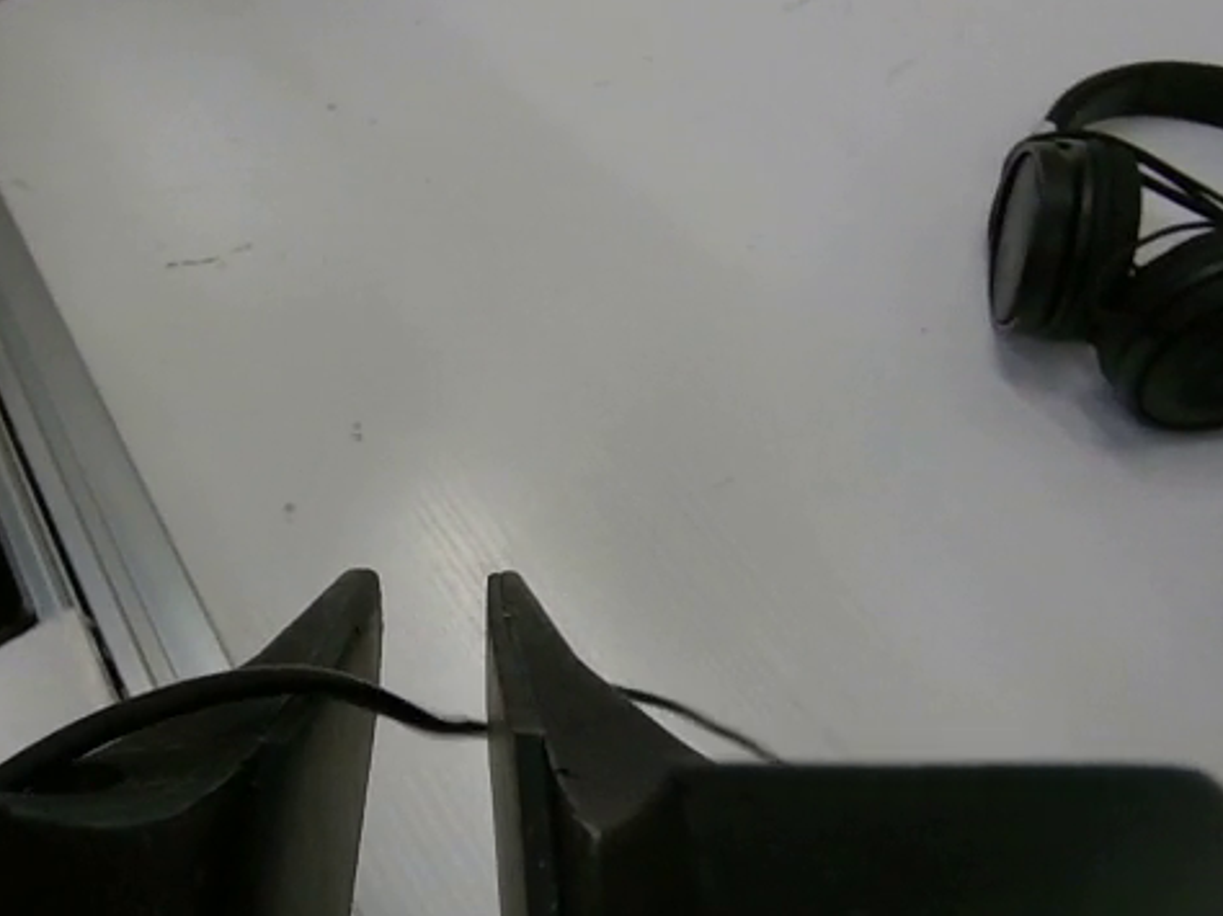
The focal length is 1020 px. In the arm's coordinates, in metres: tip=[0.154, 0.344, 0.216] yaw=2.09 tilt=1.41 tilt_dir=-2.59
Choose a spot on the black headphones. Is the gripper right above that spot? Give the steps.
Black headphones: at (1177, 323)
Where the gripper would land: (560, 842)
Error right in the image ≈ 0.202 m
Error up in the image ≈ 0.137 m
Image right, in the arm's axes = (cos(yaw), sin(yaw)) = (cos(2.09), sin(2.09)) = (-0.496, 0.868)
Image up, in the arm's axes = (-sin(yaw), cos(yaw)) = (-0.868, -0.496)
Move = error right · image right + error up · image up = 0.202 · (-0.496, 0.868) + 0.137 · (-0.868, -0.496) = (-0.219, 0.107) m
Goal = tip + move = (0.154, 0.344) + (-0.219, 0.107) = (-0.065, 0.451) m
Distance to move = √((-0.219)² + 0.107²) = 0.244 m
Lined up (within 0.02 m)? 0.244 ≥ 0.02, so no
